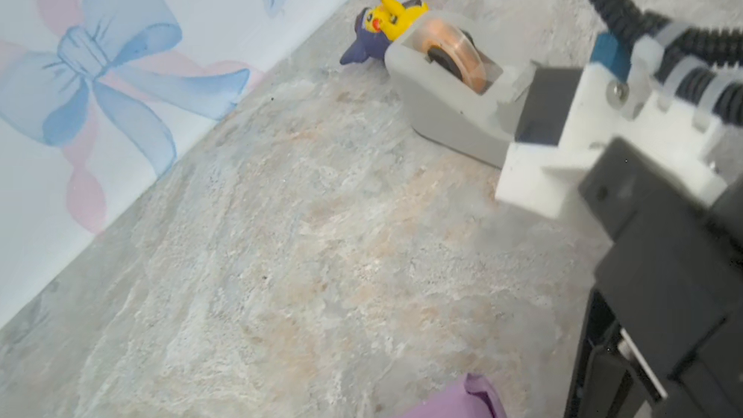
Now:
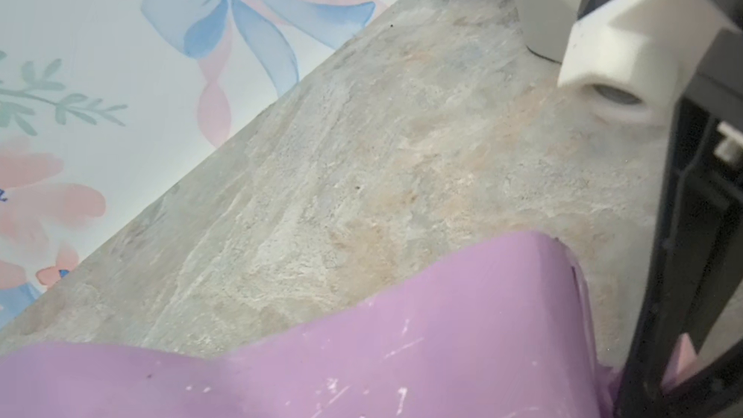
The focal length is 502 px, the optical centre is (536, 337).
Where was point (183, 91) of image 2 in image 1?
[48, 181]
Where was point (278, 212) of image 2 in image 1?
[182, 307]
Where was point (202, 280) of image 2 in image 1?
[108, 387]
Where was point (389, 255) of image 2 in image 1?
[308, 346]
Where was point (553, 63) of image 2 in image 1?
[440, 150]
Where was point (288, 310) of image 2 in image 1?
[212, 412]
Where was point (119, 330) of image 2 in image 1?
out of view
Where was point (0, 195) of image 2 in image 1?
out of view
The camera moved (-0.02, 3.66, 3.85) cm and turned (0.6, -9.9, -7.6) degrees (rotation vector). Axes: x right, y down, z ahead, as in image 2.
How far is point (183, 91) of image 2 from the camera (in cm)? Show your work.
In image 1: (48, 181)
Lens distortion: small, but non-square pixels can throw off triangulation
Depth by eye ≈ 42.3 cm
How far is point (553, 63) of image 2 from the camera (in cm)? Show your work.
In image 1: (440, 150)
Lens distortion: small, but non-square pixels can throw off triangulation
Depth by eye ≈ 31.5 cm
